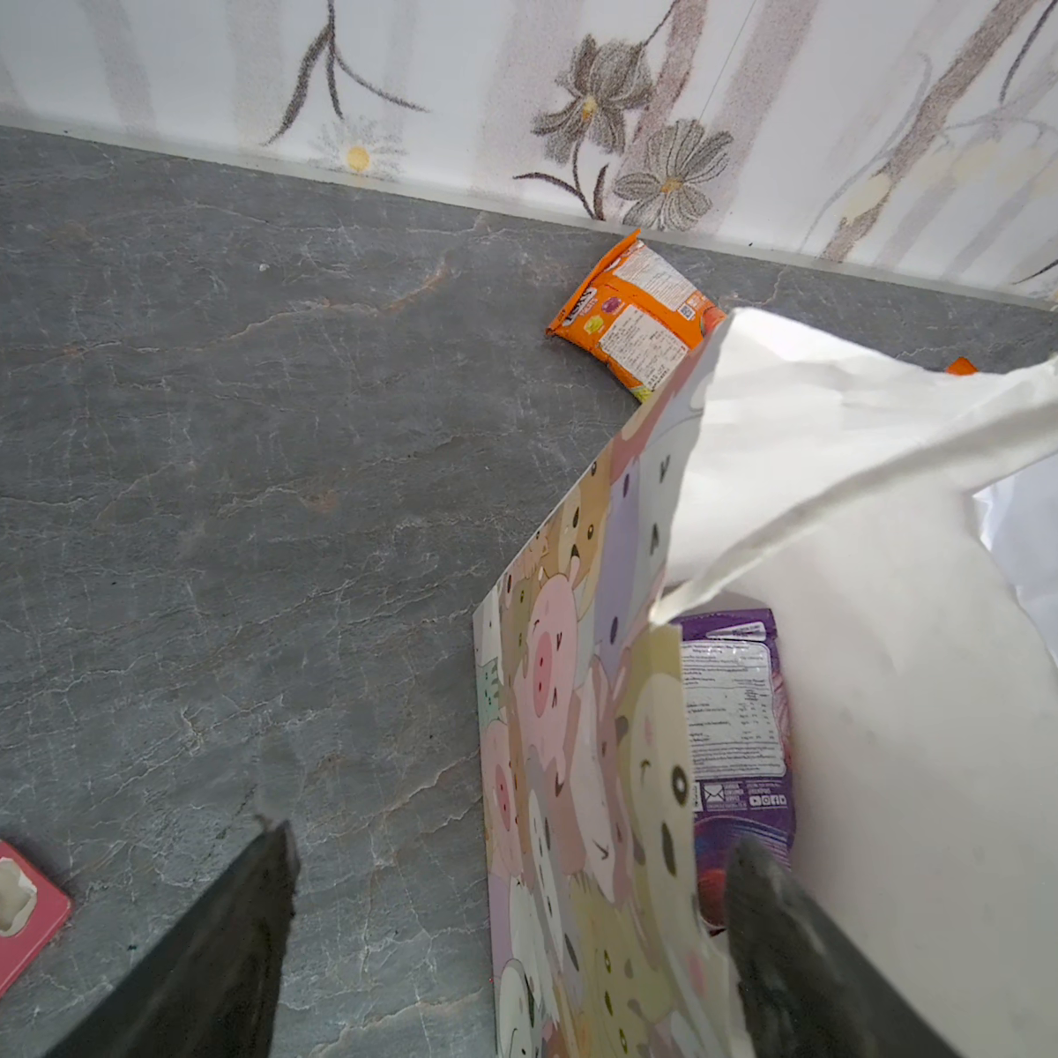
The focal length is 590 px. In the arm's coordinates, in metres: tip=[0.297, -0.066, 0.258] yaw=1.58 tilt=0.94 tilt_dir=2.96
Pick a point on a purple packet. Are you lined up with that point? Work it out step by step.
Purple packet: pixel (729, 651)
Where the gripper would land, going straight down: (385, 840)
Offset right in the picture ≈ 0.160 m
Offset up in the picture ≈ 0.081 m
Picture right, in the arm's axes = (cos(yaw), sin(yaw)) = (cos(1.58), sin(1.58)) = (-0.009, 1.000)
Picture up, in the arm's axes = (-sin(yaw), cos(yaw)) = (-1.000, -0.009)
Move = offset right * picture right + offset up * picture up = 0.160 * (-0.009, 1.000) + 0.081 * (-1.000, -0.009) = (-0.082, 0.159) m
New position = tip + move = (0.297, -0.066) + (-0.082, 0.159) = (0.215, 0.093) m
Distance to move = sqrt((-0.082)^2 + 0.159^2) = 0.179 m
Lined up (within 0.02 m)? 0.179 >= 0.02, so no
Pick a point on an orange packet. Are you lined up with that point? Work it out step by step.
Orange packet: pixel (635, 314)
Where the gripper would land, going straight down: (385, 840)
Offset right in the picture ≈ 0.161 m
Offset up in the picture ≈ 0.347 m
Picture right, in the arm's axes = (cos(yaw), sin(yaw)) = (cos(1.58), sin(1.58)) = (-0.009, 1.000)
Picture up, in the arm's axes = (-sin(yaw), cos(yaw)) = (-1.000, -0.009)
Move = offset right * picture right + offset up * picture up = 0.161 * (-0.009, 1.000) + 0.347 * (-1.000, -0.009) = (-0.348, 0.158) m
New position = tip + move = (0.297, -0.066) + (-0.348, 0.158) = (-0.051, 0.092) m
Distance to move = sqrt((-0.348)^2 + 0.158^2) = 0.382 m
Lined up (within 0.02 m)? 0.382 >= 0.02, so no
